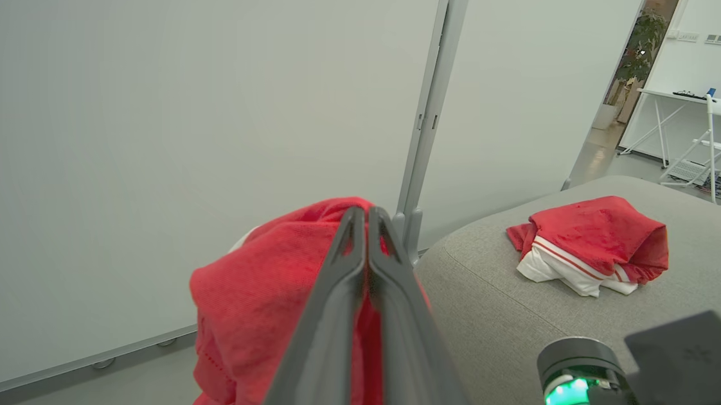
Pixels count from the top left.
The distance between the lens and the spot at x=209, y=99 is 0.461 m.
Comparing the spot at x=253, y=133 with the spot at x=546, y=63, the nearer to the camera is the spot at x=253, y=133.
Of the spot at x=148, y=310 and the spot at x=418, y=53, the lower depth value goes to the spot at x=148, y=310.
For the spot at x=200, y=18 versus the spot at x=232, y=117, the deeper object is the spot at x=232, y=117.
